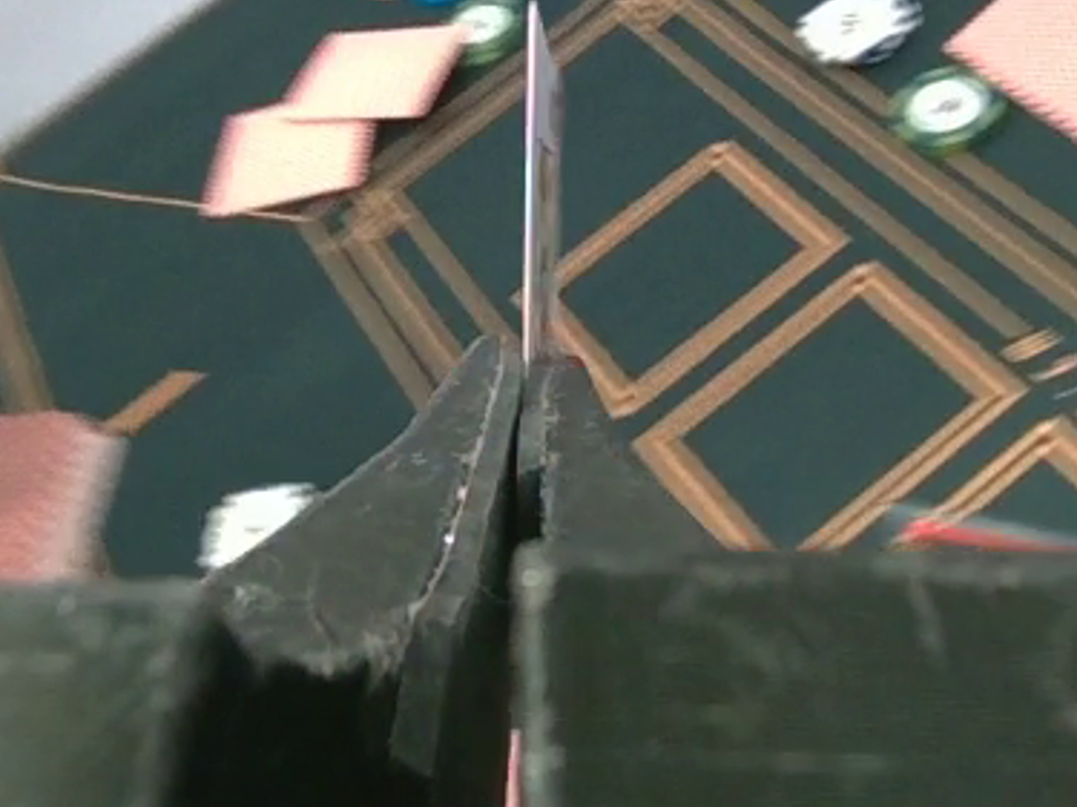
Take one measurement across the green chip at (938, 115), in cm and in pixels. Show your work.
True span ~ 3.7 cm
Edge pixels: (911, 143), (976, 78)
Span in the image = sqrt((976 - 911)**2 + (143 - 78)**2) = 92 px
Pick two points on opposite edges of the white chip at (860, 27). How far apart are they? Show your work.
True span ~ 4.9 cm
Edge pixels: (799, 27), (917, 27)
Span in the image = 917 - 799 = 118 px
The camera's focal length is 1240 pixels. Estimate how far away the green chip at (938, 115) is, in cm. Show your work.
Depth = focal length * true span / span in the image = 1240 * 3.7 / 92 = 49.9 cm
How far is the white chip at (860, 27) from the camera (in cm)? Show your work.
Depth = focal length * true span / span in the image = 1240 * 4.9 / 118 = 51.5 cm
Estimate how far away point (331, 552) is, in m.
0.083
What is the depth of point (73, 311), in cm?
60.5
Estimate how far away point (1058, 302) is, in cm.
42.3
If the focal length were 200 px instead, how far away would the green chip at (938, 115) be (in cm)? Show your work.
Depth = focal length * true span / span in the image = 200 * 3.7 / 92 = 8.0 cm
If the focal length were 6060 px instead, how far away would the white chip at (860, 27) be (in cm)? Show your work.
Depth = focal length * true span / span in the image = 6060 * 4.9 / 118 = 251.6 cm
